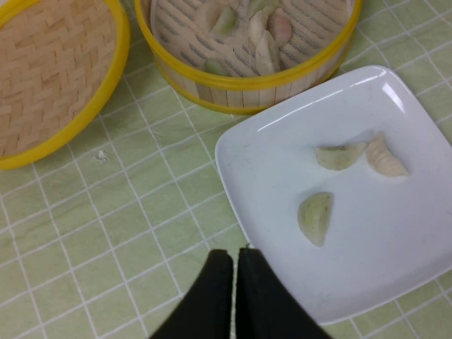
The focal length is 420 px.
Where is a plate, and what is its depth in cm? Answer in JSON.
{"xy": [414, 221], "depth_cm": 44.5}
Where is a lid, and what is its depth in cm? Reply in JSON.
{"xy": [36, 72], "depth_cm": 53.1}
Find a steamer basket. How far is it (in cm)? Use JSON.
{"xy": [234, 95], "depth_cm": 46.5}
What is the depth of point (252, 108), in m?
0.49
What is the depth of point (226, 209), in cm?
46.8
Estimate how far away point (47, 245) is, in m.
0.47
